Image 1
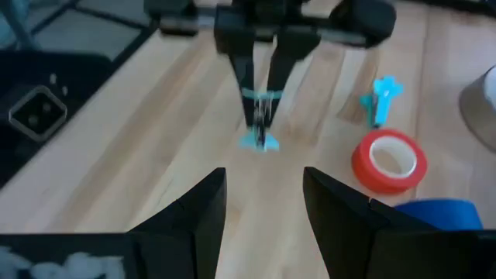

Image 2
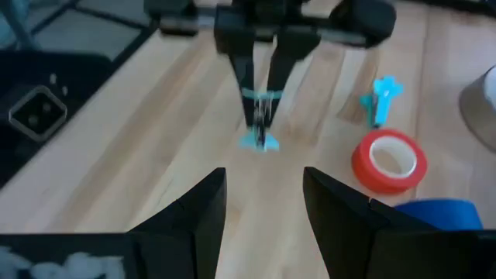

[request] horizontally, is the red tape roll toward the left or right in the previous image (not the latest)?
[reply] right
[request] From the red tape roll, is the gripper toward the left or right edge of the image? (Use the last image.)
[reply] left
